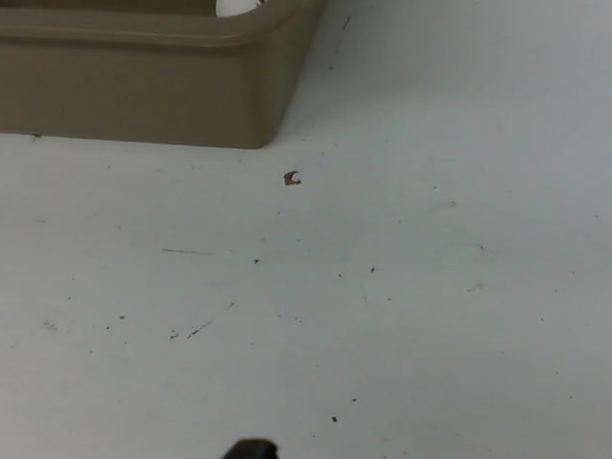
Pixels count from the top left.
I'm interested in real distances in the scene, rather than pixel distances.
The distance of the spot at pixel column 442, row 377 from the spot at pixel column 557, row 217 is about 10.1 cm.
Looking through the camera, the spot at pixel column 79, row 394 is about 36.7 cm away.
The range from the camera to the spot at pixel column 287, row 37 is 41.3 cm.
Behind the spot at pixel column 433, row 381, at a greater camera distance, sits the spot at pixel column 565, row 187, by 6.1 cm.
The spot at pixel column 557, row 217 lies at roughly 39.3 cm from the camera.
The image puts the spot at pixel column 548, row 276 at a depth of 37.1 cm.
